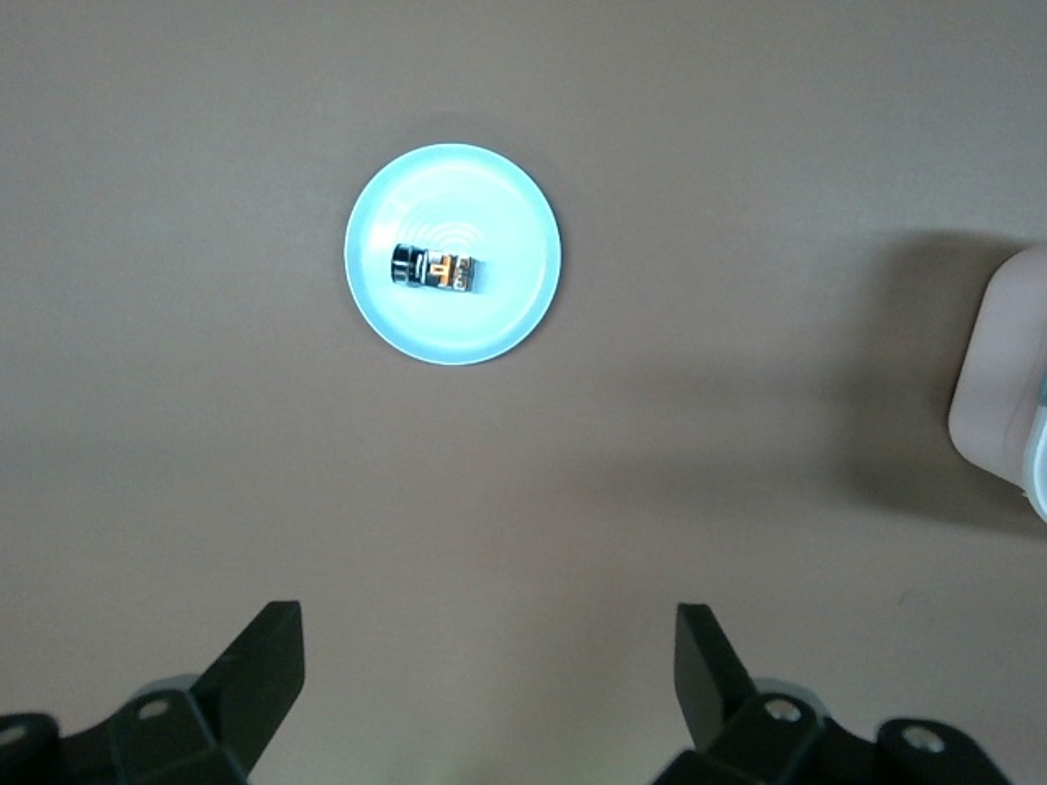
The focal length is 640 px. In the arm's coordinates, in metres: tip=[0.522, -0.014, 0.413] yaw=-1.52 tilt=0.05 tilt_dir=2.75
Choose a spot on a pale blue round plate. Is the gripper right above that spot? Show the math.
Pale blue round plate: at (460, 200)
Spot straight below the gripper: (527, 407)
Gap right in the image ~ -0.055 m
Gap up in the image ~ 0.182 m
Image right, in the arm's axes = (cos(yaw), sin(yaw)) = (cos(-1.52), sin(-1.52)) = (0.051, -0.999)
Image up, in the arm's axes = (-sin(yaw), cos(yaw)) = (0.999, 0.051)
Move = gap right * image right + gap up * image up = -0.055 * (0.051, -0.999) + 0.182 * (0.999, 0.051) = (0.179, 0.064) m
Goal = tip + move = (0.522, -0.014) + (0.179, 0.064) = (0.701, 0.050) m
Distance to move = sqrt(0.179**2 + 0.064**2) = 0.190 m
Lined up (within 0.02 m)? 0.190 >= 0.02, so no
